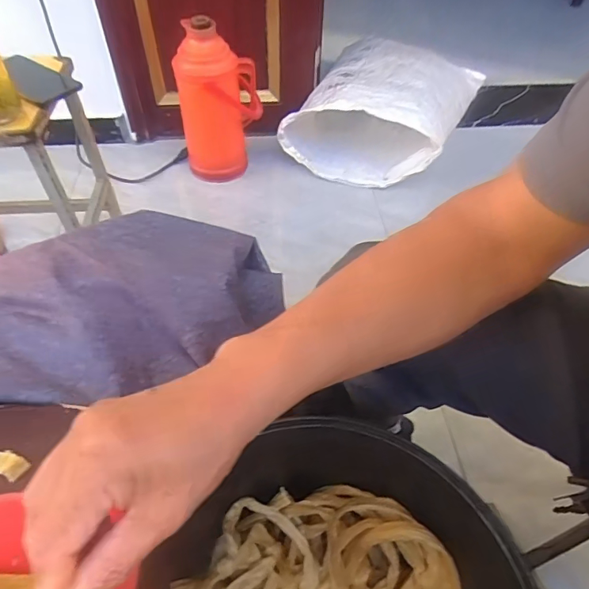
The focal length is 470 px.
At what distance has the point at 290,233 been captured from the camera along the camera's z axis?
3.871ft

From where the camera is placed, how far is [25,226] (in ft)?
3.599

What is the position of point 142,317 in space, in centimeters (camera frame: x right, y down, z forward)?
(-15.6, 2.4, 47.8)

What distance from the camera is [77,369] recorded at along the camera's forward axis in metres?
0.424

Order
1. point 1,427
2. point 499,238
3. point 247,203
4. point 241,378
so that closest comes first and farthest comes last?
1. point 241,378
2. point 499,238
3. point 1,427
4. point 247,203

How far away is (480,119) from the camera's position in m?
1.552

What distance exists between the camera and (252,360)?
0.268 meters

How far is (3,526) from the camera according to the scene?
1.038ft

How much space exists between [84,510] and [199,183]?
1163mm

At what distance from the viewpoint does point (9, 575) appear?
0.950ft

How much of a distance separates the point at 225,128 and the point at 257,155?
0.150 m

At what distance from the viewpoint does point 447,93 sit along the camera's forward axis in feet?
4.465

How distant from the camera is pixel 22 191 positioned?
3.916 feet

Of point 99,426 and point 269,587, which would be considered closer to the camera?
point 99,426

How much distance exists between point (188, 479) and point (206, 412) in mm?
33

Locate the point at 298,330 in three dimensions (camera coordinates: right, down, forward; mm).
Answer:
(3, 22, 280)

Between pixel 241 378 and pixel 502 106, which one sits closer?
pixel 241 378

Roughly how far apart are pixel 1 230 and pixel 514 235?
113.5cm

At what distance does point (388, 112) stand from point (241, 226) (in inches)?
18.05

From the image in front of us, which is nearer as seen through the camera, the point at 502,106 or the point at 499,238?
the point at 499,238

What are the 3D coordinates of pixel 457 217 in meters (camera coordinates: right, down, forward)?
(0.112, -0.053, 0.321)

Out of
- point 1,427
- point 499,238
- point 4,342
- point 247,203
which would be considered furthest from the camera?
point 247,203

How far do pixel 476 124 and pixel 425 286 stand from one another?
1.435 m
